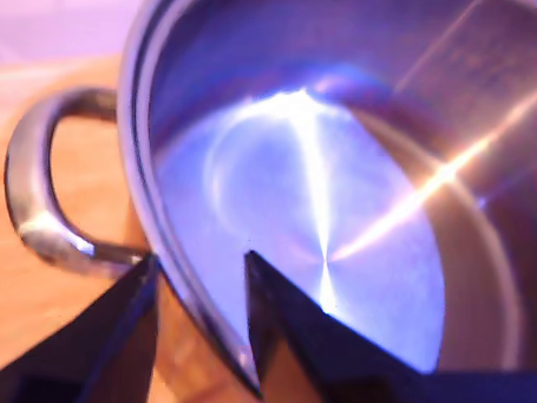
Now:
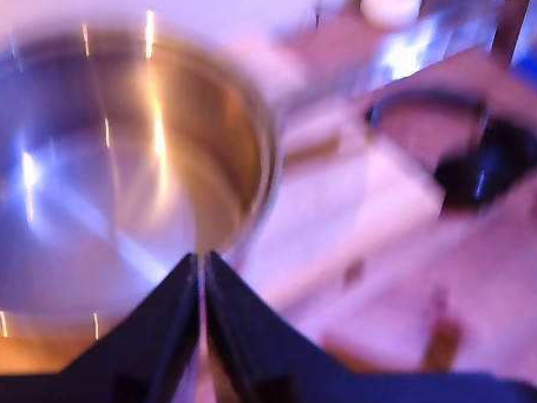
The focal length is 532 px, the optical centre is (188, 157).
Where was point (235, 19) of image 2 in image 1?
out of view
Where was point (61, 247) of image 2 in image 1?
[248, 235]
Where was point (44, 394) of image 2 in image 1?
on the gripper
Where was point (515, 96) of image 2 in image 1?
out of view
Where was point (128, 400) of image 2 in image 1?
on the gripper
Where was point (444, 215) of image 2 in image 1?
out of view
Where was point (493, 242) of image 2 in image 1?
out of view
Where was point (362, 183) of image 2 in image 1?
out of view
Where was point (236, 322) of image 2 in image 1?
on the gripper
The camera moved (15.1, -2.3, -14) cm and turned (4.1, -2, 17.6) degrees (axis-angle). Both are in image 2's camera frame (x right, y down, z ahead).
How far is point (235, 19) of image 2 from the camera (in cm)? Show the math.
In image 1: out of view, so can't triangulate
Estimated depth ≈ 71.5 cm
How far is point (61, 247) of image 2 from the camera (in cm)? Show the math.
In image 1: (248, 235)
Lens distortion: small
Corrected for the turn = (248, 235) rotated by (-4.1, 2, -17.6) degrees = (294, 249)
Shift in x = 294 - 61 = 233 px
Pixels from centre = 294 - 188 = 106 px
Depth = (focal length · move right - pixels from centre · move ahead) / shift = (532 · 15.1 - 106 · (-14)) / 233 = (8033.2 - (-1484)) / 233 = 9517.2 / 233 = 40.8 cm
